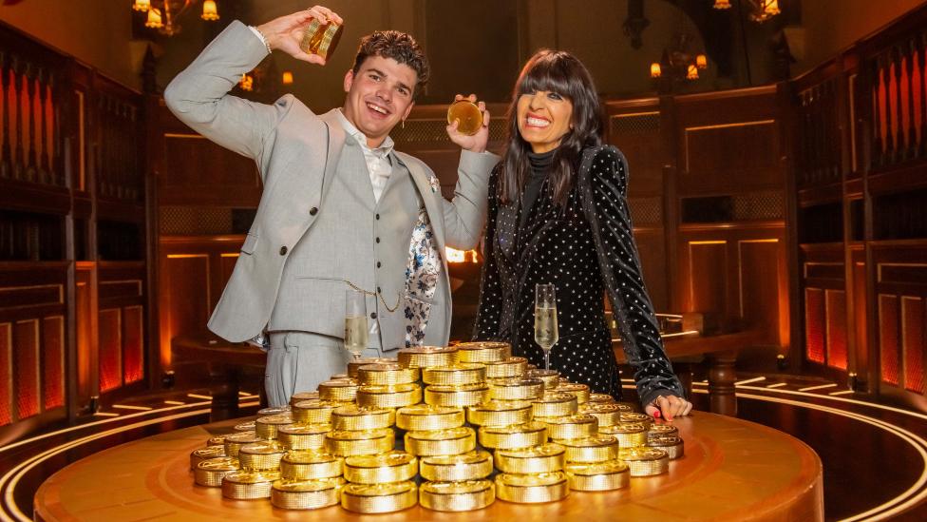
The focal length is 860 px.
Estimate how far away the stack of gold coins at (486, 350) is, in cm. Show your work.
Edge pixels: (456, 352), (510, 350)
Actual size ≈ 9.2 cm
Size in the image = √((510 - 456)² + (352 - 350)²) = 54 px
Distance from the camera = focal length · actual size / size in the image = 860 · 9.2 / 54 = 146.5 cm
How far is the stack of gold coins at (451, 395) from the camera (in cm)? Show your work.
Edge pixels: (423, 397), (487, 395)
Actual size ≈ 9.7 cm
Size in the image = √((487 - 423)² + (397 - 395)²) = 64 px
Distance from the camera = focal length · actual size / size in the image = 860 · 9.7 / 64 = 130.3 cm
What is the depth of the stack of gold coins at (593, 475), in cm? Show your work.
Edge pixels: (567, 479), (629, 473)
Actual size ≈ 9.0 cm
Size in the image = √((629 - 567)² + (479 - 473)²) = 62 px
Distance from the camera = focal length · actual size / size in the image = 860 · 9.0 / 62 = 124.8 cm
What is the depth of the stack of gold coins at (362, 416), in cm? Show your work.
Edge pixels: (330, 417), (395, 417)
Actual size ≈ 9.6 cm
Size in the image = 395 - 330 = 65 px
Distance from the camera = focal length · actual size / size in the image = 860 · 9.6 / 65 = 127.0 cm
